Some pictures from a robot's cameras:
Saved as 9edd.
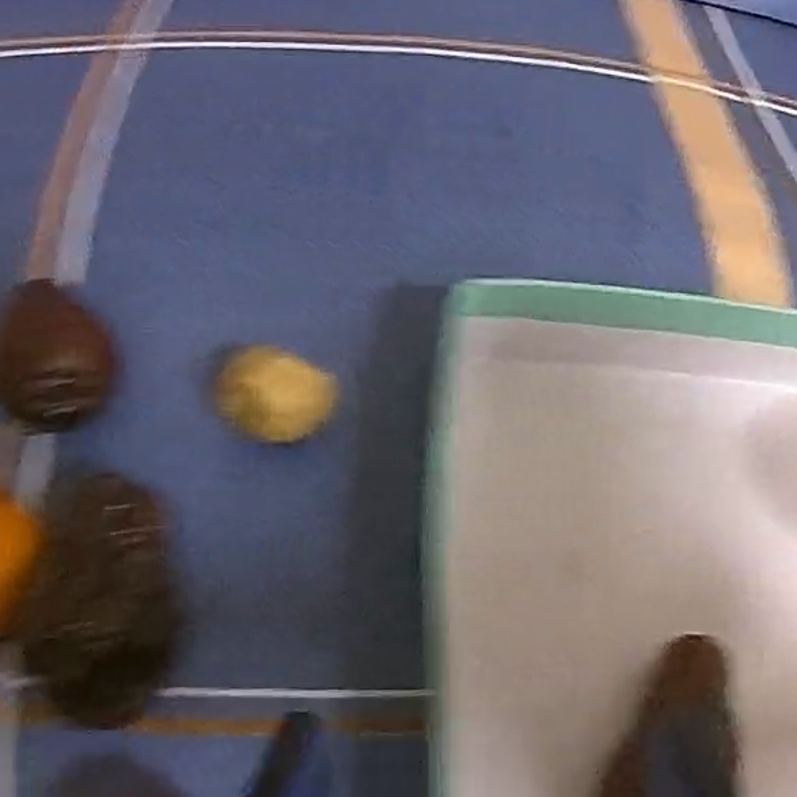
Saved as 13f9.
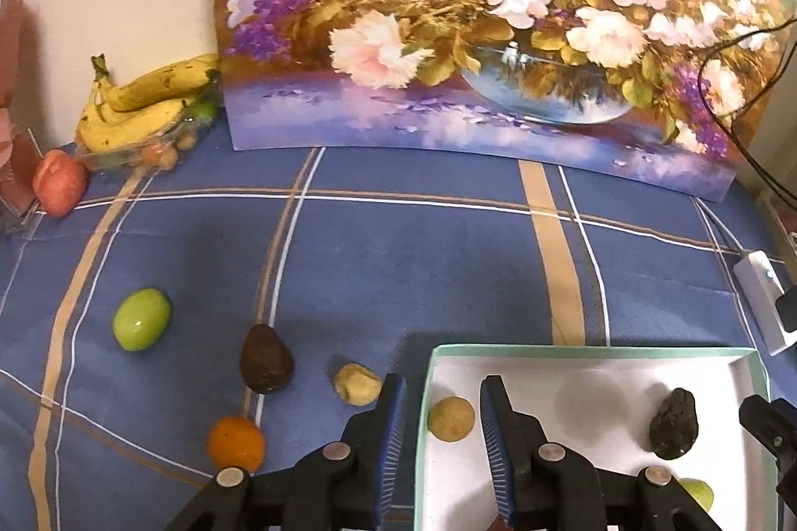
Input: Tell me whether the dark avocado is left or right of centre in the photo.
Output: Left
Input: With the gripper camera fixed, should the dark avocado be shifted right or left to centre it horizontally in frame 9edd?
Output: Right
